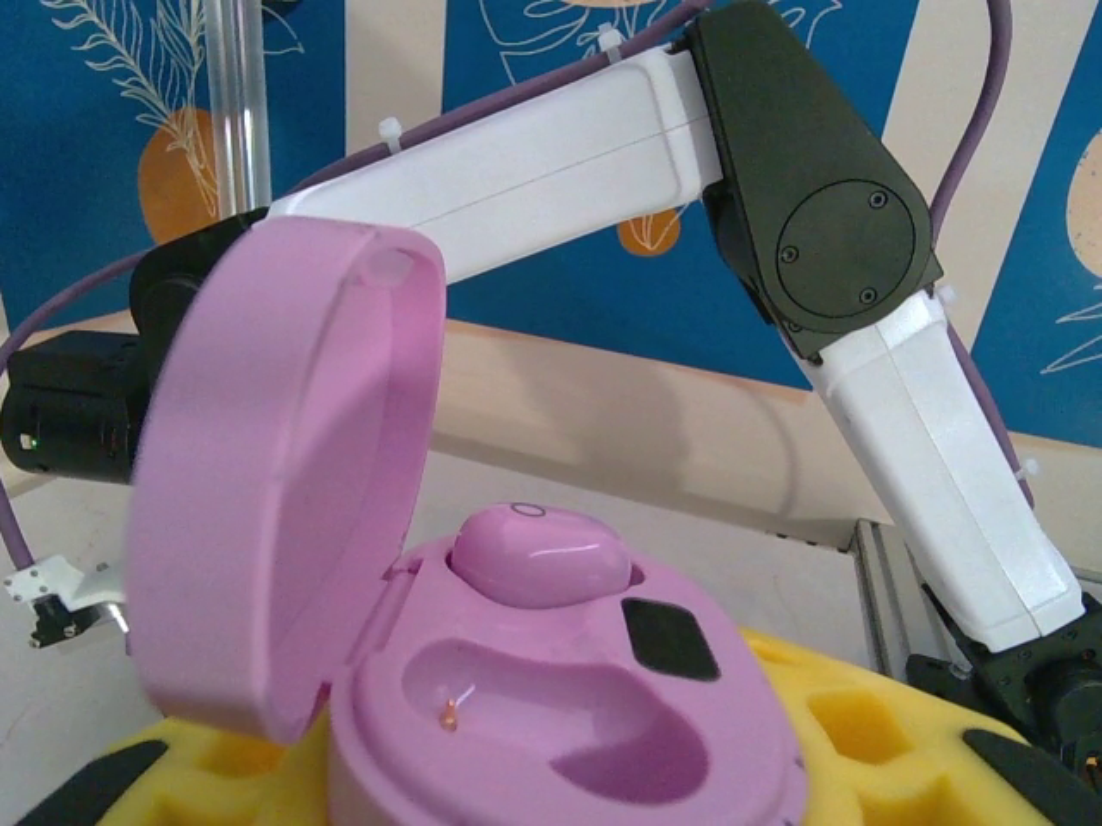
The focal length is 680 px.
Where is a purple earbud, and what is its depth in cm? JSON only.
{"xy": [522, 554], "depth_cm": 7.5}
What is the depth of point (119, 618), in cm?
33.5
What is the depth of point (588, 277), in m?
0.703
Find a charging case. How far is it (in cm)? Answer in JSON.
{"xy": [625, 706], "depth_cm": 5.9}
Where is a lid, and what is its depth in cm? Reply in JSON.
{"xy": [288, 400], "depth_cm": 4.8}
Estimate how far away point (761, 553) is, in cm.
62.3
